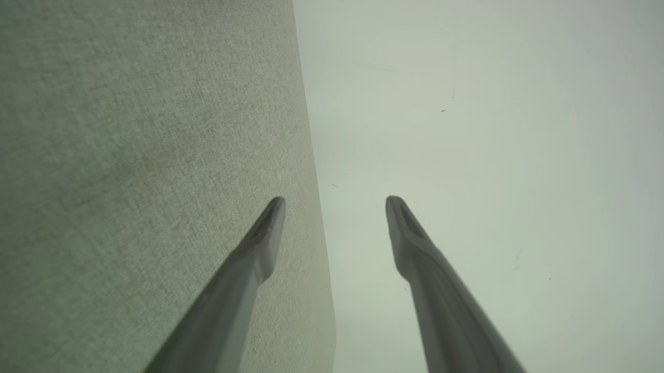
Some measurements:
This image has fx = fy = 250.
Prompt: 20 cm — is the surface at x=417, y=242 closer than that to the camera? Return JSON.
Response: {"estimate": true}

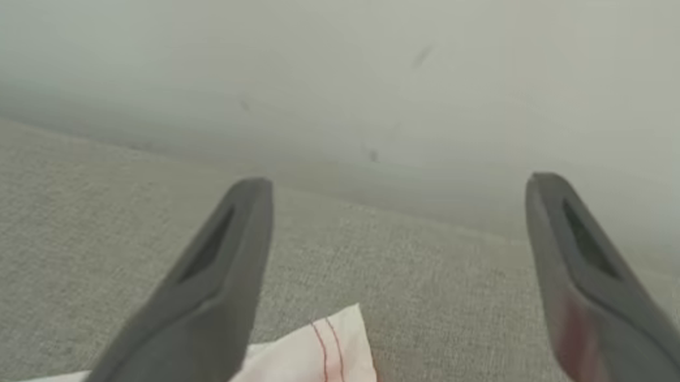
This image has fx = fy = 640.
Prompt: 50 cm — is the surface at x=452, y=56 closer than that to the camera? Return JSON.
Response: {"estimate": true}

